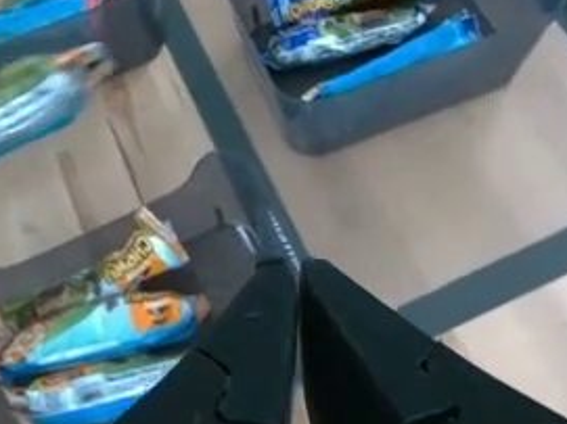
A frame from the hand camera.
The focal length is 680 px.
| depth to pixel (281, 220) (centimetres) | 45.6 |
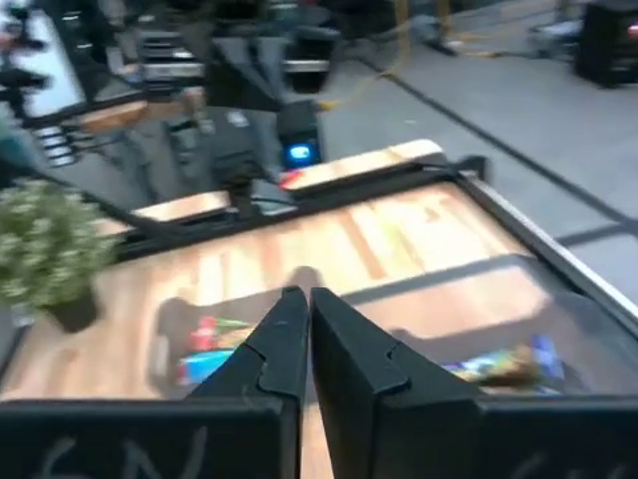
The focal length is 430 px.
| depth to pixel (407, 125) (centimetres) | 323.4 |
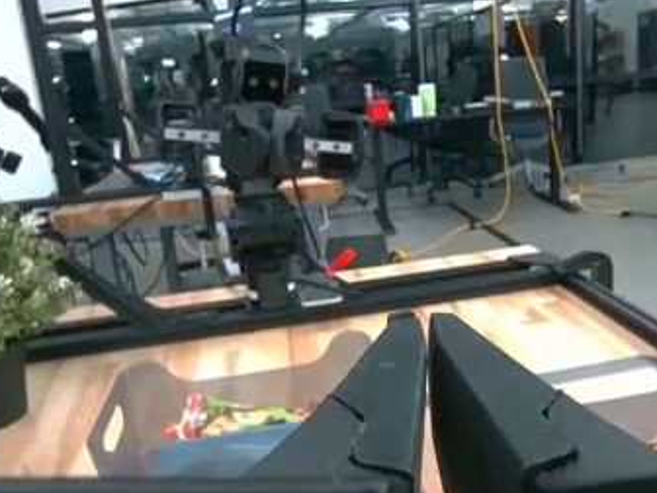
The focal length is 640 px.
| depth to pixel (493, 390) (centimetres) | 7.6 |
